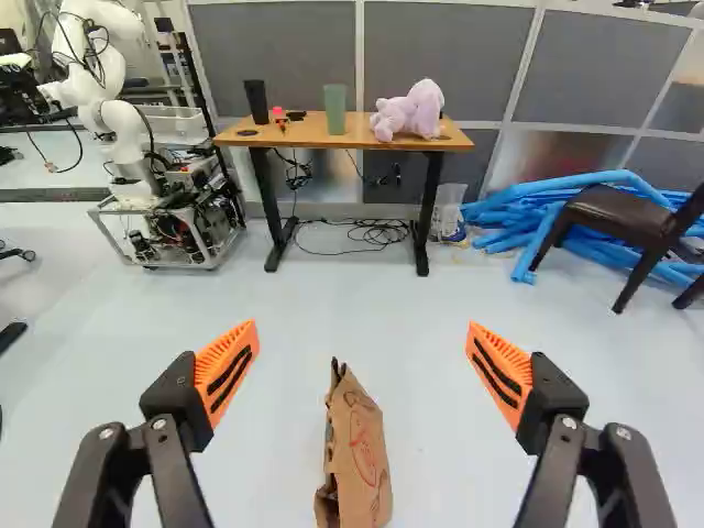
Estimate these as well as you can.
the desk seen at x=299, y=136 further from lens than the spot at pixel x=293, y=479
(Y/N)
Y.

